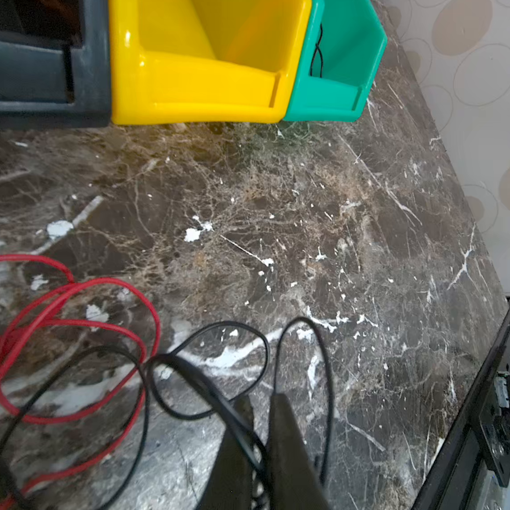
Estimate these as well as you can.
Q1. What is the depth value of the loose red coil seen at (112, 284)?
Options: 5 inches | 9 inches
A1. 5 inches

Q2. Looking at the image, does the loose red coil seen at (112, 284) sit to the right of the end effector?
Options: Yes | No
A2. No

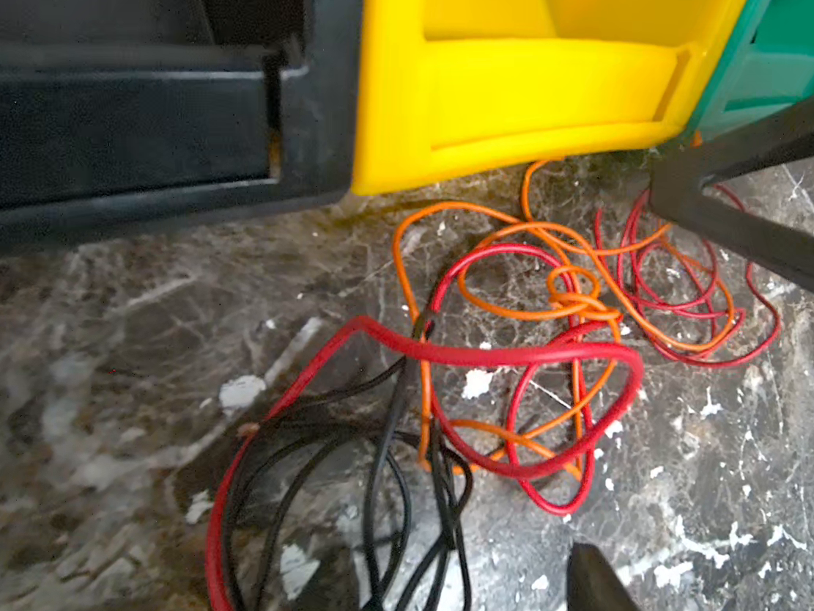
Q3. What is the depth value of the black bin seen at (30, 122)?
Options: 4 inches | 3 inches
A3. 3 inches

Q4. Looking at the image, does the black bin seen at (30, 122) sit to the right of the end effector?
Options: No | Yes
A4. No

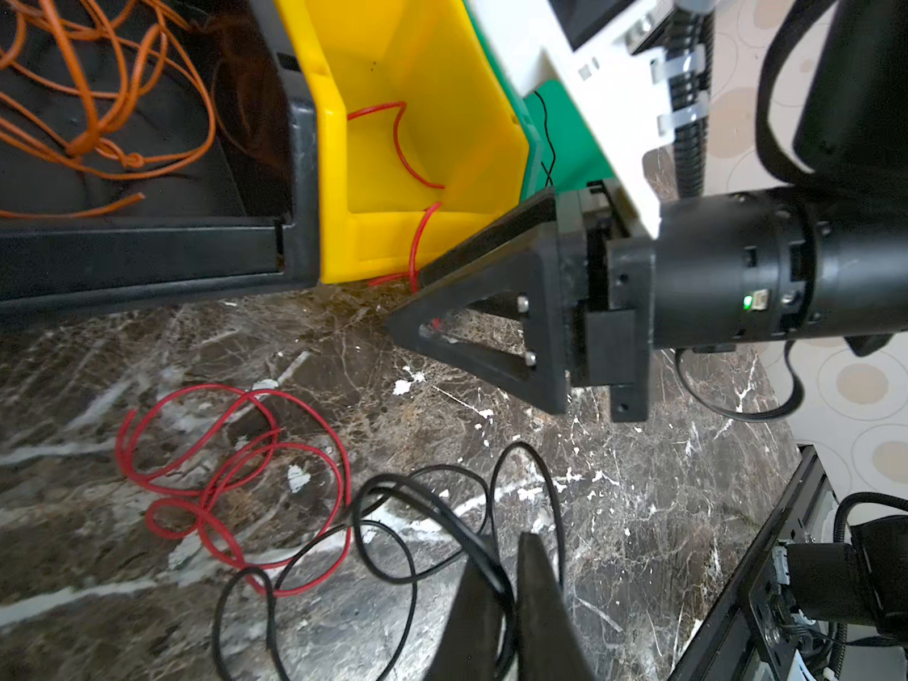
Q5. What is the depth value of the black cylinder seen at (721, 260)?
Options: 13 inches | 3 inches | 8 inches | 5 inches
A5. 5 inches

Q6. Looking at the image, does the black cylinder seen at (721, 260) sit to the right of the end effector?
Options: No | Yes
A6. Yes

